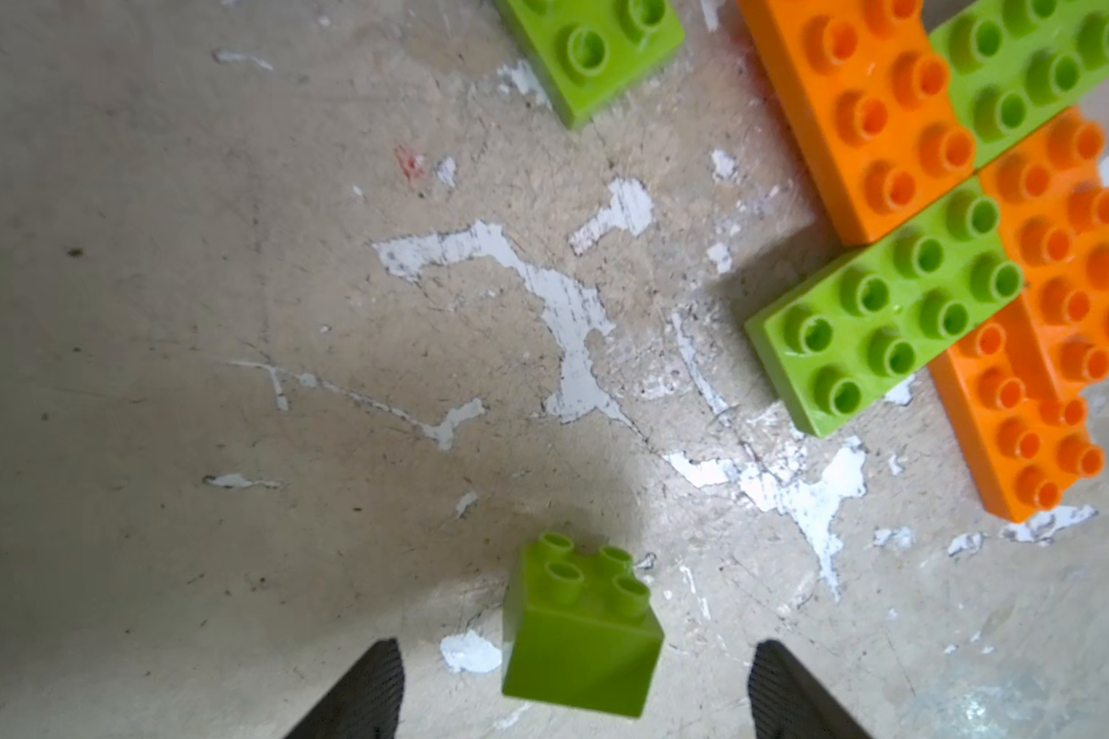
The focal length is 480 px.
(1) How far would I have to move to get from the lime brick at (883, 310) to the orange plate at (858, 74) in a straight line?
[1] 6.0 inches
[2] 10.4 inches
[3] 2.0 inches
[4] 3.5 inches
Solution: 3
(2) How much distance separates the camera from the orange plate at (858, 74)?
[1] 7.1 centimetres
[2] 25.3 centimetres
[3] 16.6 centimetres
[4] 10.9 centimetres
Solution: 4
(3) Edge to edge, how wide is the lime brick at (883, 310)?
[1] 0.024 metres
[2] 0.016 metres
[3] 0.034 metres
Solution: 3
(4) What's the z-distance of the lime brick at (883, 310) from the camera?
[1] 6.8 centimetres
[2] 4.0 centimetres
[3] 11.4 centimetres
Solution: 3
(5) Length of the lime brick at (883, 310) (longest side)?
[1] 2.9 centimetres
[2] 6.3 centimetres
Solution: 2
